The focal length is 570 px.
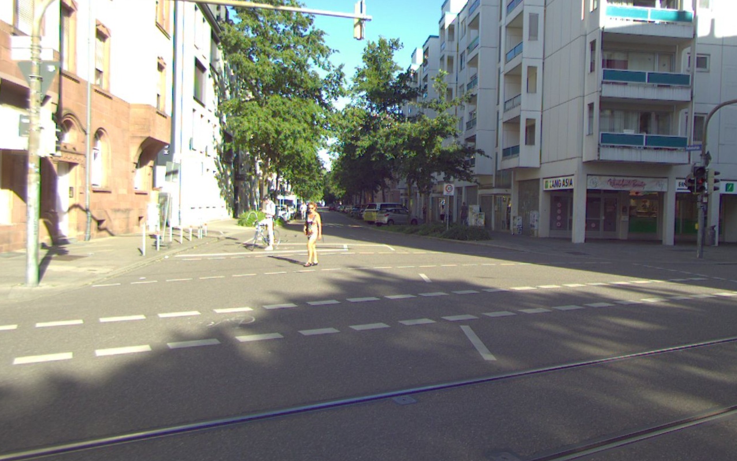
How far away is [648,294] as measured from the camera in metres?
9.70

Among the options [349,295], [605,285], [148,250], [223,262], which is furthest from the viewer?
[148,250]

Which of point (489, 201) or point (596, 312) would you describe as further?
point (489, 201)

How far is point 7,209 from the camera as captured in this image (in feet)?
49.9

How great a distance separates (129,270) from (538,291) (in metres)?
8.60

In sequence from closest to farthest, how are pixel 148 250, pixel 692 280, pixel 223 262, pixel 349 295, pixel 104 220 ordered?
pixel 349 295 < pixel 692 280 < pixel 223 262 < pixel 148 250 < pixel 104 220

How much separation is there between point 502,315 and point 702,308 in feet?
11.2

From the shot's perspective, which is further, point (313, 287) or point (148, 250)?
point (148, 250)

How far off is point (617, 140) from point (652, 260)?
9.93 meters

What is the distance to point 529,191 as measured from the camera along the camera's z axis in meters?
32.6

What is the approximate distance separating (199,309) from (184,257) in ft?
25.1

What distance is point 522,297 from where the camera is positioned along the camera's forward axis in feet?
30.3

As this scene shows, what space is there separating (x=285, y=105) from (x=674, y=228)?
25.9 meters

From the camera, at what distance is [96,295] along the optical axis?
8.99 meters

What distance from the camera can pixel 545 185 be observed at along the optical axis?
3091 centimetres

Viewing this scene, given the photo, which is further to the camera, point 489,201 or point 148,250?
point 489,201

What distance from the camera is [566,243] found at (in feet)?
77.8

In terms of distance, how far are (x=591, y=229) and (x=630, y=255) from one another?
1250 centimetres

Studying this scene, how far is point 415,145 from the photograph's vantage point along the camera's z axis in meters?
34.4

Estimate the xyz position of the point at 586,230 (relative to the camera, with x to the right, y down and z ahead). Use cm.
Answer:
(1218, 1, 3141)

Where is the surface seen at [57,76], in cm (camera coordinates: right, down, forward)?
(-955, -455, 1773)

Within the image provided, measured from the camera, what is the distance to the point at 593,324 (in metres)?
7.20

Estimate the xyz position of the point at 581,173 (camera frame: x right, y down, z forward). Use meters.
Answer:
(10.12, -2.58, 26.66)
